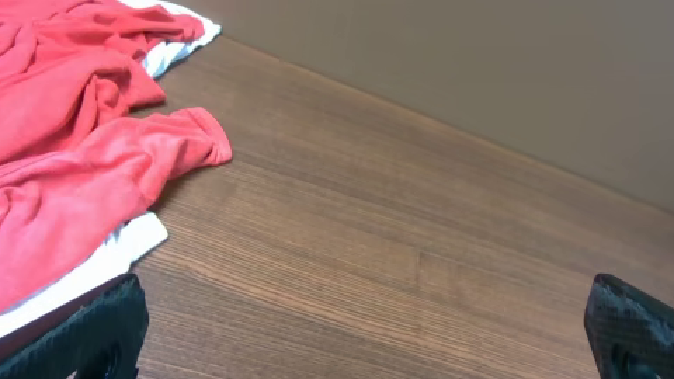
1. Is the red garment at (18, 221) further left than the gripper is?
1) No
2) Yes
2
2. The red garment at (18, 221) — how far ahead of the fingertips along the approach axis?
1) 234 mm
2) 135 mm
2
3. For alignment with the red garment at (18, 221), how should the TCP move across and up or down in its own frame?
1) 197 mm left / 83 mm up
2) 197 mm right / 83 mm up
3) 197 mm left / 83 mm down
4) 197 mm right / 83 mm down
3
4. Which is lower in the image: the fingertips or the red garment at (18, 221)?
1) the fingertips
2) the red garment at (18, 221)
1
